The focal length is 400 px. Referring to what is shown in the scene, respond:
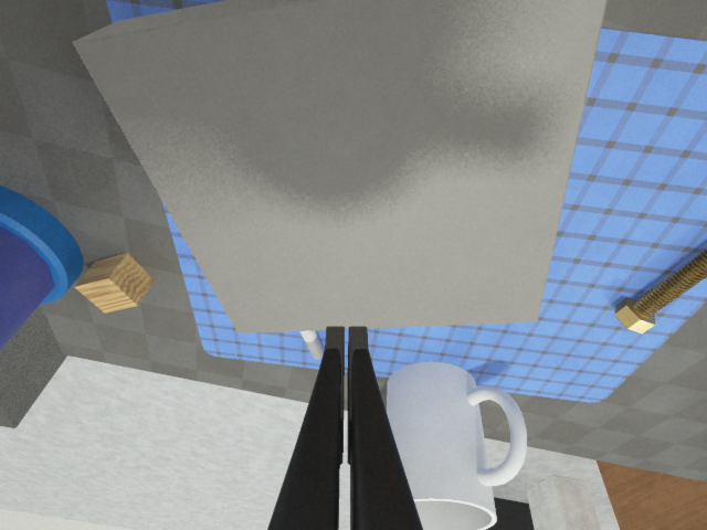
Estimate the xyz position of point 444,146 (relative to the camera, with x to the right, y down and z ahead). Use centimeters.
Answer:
(3.6, -4.7, 15.9)

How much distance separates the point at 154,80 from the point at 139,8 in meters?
0.042

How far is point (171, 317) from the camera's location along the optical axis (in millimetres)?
308

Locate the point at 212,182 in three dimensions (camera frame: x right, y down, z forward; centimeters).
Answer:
(-6.3, -3.7, 18.0)

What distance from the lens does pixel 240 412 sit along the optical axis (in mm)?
1916

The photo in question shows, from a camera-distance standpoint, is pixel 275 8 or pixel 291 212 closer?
pixel 275 8

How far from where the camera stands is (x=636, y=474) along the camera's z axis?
158.4cm

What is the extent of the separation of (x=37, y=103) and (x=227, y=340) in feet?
0.636

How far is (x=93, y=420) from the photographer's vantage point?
2113mm

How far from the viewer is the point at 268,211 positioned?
0.188m

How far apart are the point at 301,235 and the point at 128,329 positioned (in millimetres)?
211

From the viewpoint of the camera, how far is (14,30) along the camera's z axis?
177 mm

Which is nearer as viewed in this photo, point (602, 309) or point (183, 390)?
point (602, 309)

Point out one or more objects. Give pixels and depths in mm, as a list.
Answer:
- bolt (661,295): 233 mm
- battery (313,343): 298 mm
- mug (450,444): 270 mm
- box (358,150): 164 mm
- block (115,283): 251 mm

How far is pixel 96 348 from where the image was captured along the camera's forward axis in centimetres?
34.6

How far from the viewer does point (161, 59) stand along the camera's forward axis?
146mm

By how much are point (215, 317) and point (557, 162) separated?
245 mm

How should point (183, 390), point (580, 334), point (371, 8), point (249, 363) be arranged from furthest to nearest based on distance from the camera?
point (183, 390) → point (249, 363) → point (580, 334) → point (371, 8)
